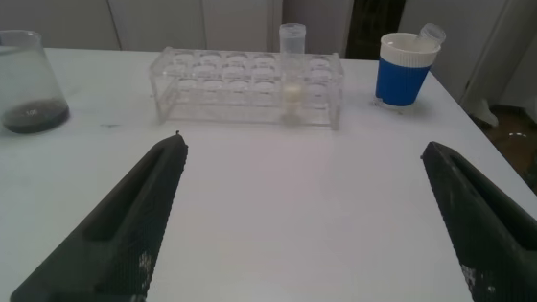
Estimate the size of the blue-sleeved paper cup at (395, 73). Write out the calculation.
True span ≈ 10.3 cm
Edge pixels: (383, 102), (414, 34)
Span in the image = sqrt((414 - 383)^2 + (102 - 34)^2) = 75 px
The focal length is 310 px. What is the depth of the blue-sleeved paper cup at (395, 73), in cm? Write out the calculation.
Depth = focal length * true span / span in the image = 310 * 10.3 / 75 = 42.6 cm
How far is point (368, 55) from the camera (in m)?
2.56
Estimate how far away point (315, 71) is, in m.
0.41
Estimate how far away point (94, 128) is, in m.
0.40
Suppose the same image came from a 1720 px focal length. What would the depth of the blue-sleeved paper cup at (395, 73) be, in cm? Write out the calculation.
Depth = focal length * true span / span in the image = 1720 * 10.3 / 75 = 236.2 cm
